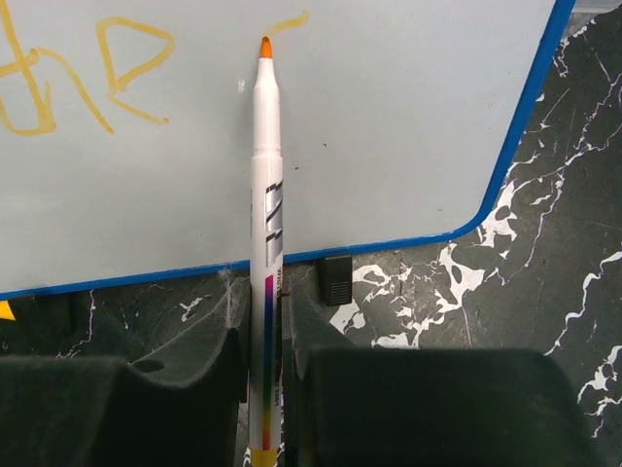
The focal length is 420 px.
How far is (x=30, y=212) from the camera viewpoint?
163 mm

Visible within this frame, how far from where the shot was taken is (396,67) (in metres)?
0.14

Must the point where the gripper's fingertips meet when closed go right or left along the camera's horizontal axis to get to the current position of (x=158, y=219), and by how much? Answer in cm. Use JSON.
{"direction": "left", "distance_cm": 4.9}

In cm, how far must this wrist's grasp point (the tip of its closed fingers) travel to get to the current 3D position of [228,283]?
8.6

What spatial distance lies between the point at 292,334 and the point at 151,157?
3.73 inches

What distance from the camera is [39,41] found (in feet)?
0.38

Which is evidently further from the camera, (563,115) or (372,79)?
(563,115)

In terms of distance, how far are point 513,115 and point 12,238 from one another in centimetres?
20.8

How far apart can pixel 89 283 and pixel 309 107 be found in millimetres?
140

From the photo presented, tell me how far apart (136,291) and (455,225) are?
0.17 m

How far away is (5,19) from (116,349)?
168 mm

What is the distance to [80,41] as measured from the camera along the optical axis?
11.7cm

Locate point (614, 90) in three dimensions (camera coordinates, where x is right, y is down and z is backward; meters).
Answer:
(0.173, -0.081, -0.248)

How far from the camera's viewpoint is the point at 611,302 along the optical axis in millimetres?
235

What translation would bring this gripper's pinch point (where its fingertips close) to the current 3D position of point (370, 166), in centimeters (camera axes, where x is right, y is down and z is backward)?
(3.9, -4.5, -1.9)

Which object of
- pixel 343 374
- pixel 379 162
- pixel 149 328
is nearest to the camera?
pixel 343 374

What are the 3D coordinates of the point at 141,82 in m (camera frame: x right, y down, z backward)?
(-0.053, -0.047, -0.128)

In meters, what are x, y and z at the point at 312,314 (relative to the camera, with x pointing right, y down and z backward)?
(0.000, 0.020, -0.105)

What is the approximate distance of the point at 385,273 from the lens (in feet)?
0.76

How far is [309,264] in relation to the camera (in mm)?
231

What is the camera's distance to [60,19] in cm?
11.2

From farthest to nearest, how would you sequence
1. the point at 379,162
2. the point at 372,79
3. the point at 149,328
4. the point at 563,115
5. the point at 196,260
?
1. the point at 563,115
2. the point at 149,328
3. the point at 196,260
4. the point at 379,162
5. the point at 372,79

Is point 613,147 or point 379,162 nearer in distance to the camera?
point 379,162

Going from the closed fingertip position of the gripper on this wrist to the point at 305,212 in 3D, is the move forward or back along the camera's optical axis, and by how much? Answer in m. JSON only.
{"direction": "forward", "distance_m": 0.034}

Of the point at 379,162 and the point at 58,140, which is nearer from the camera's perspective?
the point at 58,140

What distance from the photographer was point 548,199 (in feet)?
0.79

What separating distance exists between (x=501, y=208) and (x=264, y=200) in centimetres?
16.3
